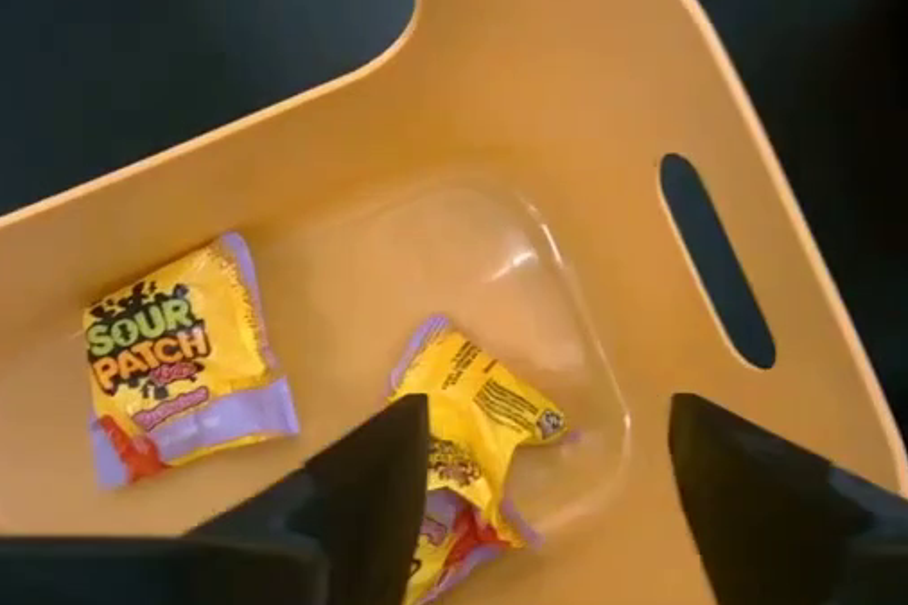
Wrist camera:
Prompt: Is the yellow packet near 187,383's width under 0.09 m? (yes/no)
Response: yes

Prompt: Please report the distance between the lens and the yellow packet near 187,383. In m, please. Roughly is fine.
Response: approximately 0.20 m

